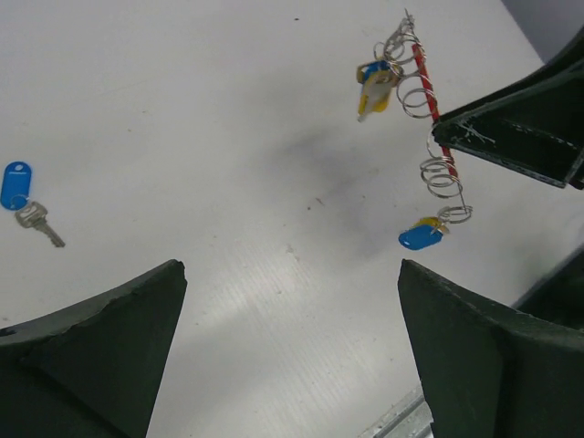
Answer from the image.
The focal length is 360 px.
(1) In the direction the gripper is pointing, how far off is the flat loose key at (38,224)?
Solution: 0.127 m
